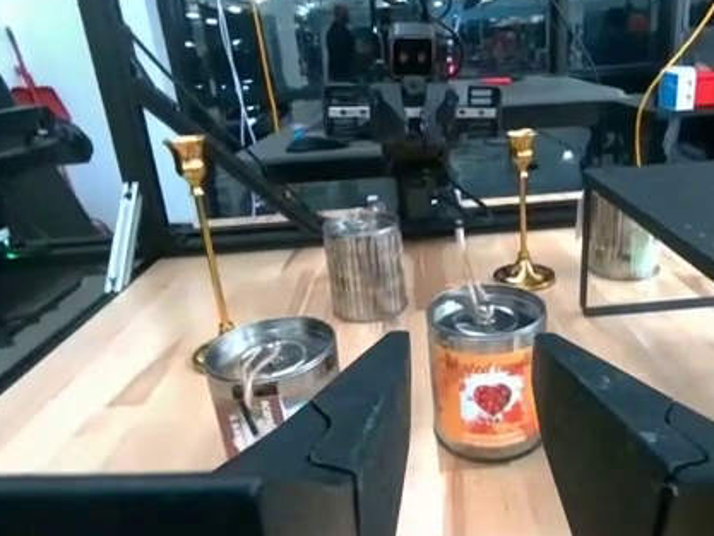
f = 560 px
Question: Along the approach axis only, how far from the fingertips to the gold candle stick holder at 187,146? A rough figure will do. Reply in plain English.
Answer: In the pointing direction, the distance still to close between the jaws and the gold candle stick holder at 187,146 is 34 cm.

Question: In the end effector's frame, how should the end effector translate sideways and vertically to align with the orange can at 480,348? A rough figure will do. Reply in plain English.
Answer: In the gripper frame, pointing the fingers straight at the orange can at 480,348 calls for a shift of 2 cm right and 11 cm down.

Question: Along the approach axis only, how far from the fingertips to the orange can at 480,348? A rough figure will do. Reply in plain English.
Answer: In the pointing direction, the distance still to close between the jaws and the orange can at 480,348 is 19 cm.

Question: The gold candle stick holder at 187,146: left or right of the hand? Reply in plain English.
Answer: The side of the gripper that the gold candle stick holder at 187,146 is on is the left.

